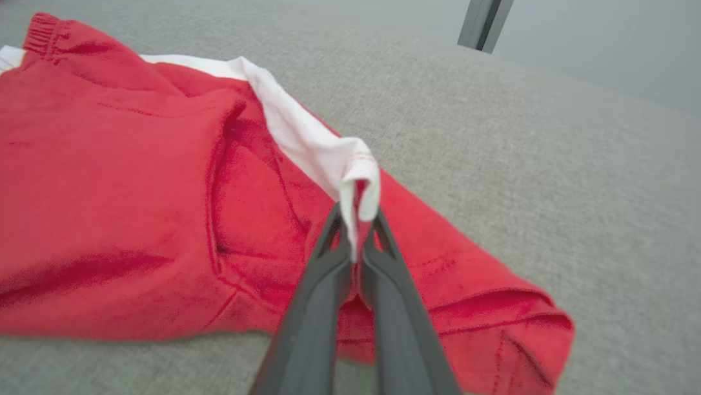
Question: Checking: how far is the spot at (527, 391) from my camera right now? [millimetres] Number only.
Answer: 98

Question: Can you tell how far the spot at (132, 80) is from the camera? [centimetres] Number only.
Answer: 17.6

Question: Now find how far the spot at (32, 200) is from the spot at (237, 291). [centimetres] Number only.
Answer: 8.9

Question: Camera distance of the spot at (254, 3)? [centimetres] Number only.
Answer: 31.2

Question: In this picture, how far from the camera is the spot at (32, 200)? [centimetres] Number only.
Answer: 11.8

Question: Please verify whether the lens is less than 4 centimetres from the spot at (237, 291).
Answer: no

